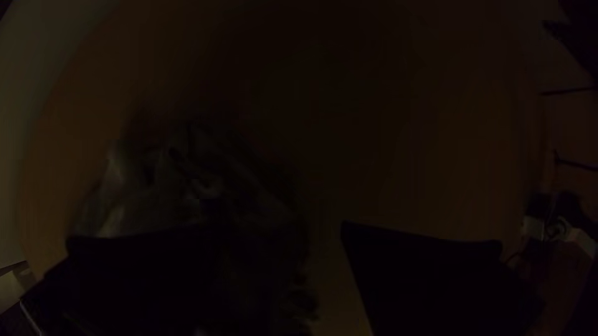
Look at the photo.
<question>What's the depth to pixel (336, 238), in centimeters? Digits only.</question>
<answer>19.2</answer>
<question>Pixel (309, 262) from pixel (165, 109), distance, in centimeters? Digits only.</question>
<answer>20.3</answer>
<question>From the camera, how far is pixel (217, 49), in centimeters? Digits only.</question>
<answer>17.9</answer>
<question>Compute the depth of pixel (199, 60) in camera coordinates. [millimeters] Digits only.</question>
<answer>179</answer>
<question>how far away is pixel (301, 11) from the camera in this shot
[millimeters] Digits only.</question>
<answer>181</answer>
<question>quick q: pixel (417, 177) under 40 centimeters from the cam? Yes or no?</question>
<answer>yes</answer>
